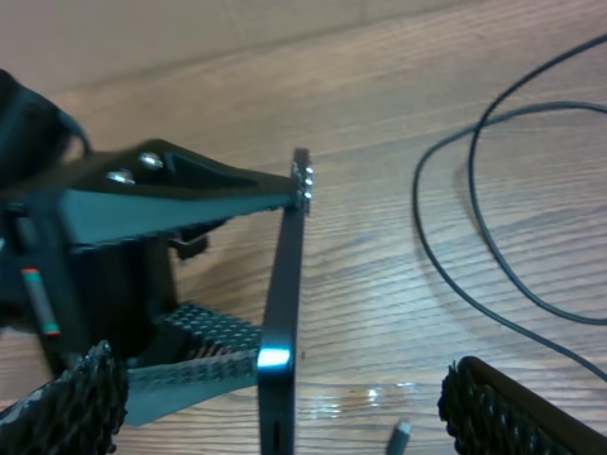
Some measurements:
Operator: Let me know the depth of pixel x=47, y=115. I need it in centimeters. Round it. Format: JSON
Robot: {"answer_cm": 21}
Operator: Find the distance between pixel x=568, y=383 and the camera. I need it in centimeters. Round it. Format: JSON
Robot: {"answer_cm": 31}
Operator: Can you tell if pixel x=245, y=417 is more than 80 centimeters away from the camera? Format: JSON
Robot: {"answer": false}
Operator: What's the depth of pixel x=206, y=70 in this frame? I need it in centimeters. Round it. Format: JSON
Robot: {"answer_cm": 49}
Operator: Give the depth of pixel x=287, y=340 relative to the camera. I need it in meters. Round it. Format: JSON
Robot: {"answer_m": 0.09}
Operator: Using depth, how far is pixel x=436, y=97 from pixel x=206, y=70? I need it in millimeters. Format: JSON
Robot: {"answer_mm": 269}
